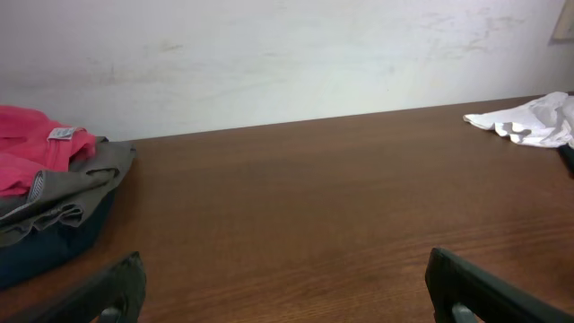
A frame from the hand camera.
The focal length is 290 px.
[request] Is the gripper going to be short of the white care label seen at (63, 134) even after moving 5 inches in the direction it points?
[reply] yes
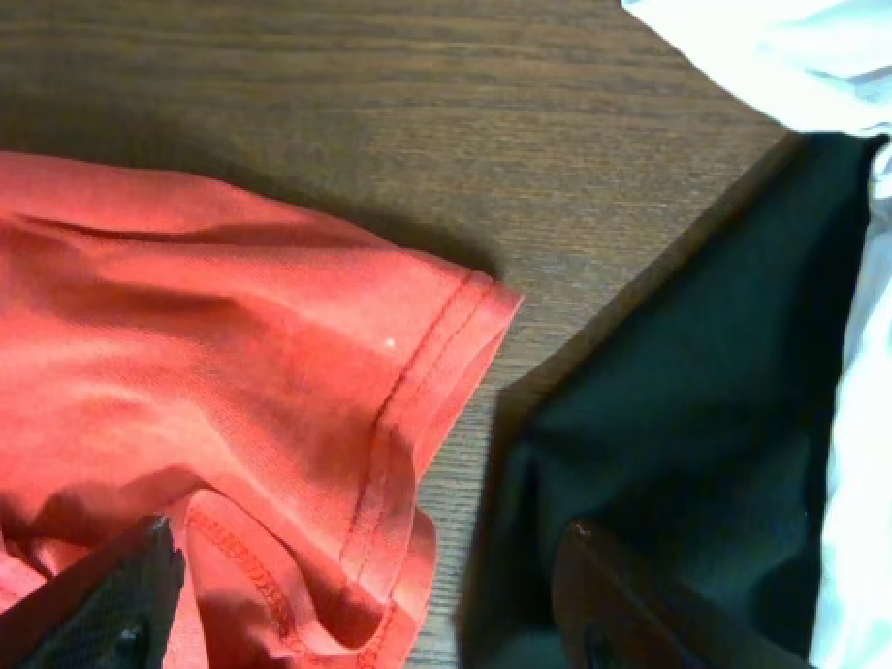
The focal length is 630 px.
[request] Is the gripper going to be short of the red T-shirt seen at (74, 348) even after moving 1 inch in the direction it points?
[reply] yes
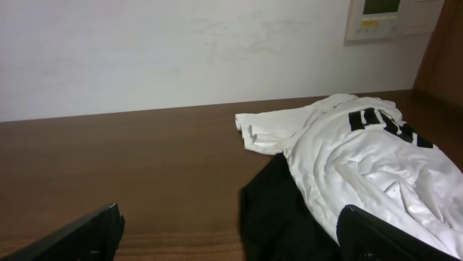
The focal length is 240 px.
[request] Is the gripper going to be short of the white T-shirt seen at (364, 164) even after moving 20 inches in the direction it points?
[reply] no
